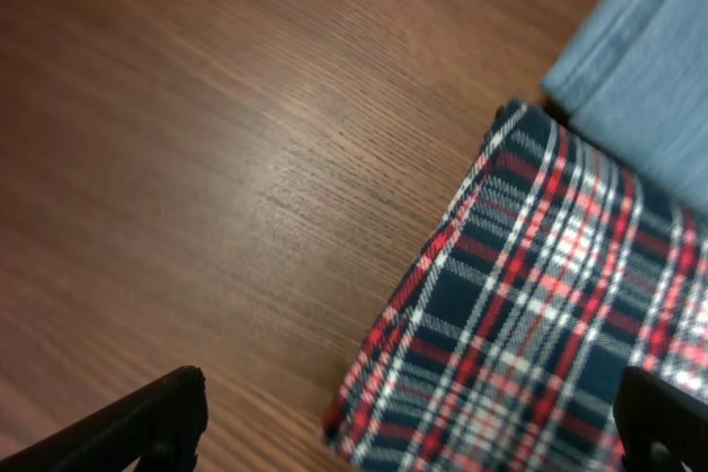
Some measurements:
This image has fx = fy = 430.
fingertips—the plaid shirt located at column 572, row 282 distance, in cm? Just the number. 11.5
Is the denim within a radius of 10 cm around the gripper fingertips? no
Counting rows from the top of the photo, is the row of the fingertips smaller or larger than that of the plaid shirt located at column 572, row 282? larger
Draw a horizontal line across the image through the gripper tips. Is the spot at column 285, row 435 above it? no
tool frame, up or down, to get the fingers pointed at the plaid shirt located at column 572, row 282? down
